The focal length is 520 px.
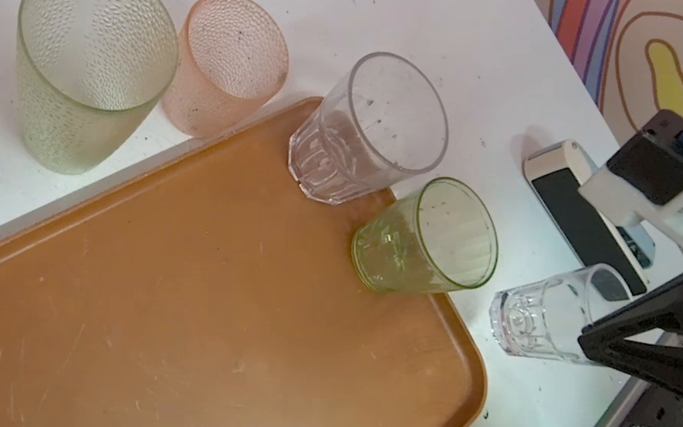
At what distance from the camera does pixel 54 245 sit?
0.944 ft

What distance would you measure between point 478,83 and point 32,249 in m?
0.47

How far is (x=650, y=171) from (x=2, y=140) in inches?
13.98

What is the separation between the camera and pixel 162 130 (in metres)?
0.36

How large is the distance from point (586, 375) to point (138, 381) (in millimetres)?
427

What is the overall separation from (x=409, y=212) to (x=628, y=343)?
139 mm

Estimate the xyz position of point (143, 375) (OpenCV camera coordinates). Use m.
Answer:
(-0.122, 0.095, 0.303)

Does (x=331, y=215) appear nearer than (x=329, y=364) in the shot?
No

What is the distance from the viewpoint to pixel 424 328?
456 millimetres

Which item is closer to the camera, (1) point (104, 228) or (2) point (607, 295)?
(1) point (104, 228)

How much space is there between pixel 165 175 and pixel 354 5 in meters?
0.27

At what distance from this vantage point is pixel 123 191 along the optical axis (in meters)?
0.32

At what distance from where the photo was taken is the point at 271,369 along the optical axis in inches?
14.18

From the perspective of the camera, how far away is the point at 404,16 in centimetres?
55.5

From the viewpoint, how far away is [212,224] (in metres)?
0.36

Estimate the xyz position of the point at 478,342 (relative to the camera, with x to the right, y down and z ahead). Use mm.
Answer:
(107, 102, 493)

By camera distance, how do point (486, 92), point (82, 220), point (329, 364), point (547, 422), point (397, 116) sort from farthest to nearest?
1. point (486, 92)
2. point (547, 422)
3. point (397, 116)
4. point (329, 364)
5. point (82, 220)

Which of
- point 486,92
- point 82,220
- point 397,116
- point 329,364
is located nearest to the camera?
point 82,220

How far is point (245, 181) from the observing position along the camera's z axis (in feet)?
1.27

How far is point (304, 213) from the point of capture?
1.357ft

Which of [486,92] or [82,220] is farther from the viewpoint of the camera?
[486,92]

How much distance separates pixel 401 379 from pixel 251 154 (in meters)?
0.20

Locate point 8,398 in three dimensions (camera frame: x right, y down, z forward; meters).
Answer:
(-0.183, 0.098, 0.252)
